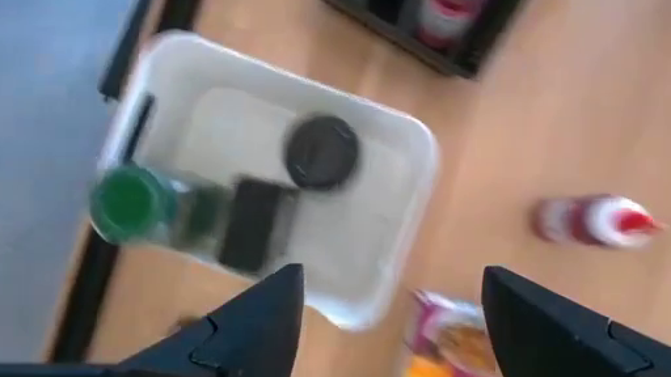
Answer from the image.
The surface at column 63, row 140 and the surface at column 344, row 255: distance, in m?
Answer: 1.188 m
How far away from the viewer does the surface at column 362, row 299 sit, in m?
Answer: 0.338 m
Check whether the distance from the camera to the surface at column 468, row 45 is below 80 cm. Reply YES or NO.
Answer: YES
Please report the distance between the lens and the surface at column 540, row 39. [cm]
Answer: 34.9 cm
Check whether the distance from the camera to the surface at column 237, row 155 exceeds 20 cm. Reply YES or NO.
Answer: YES
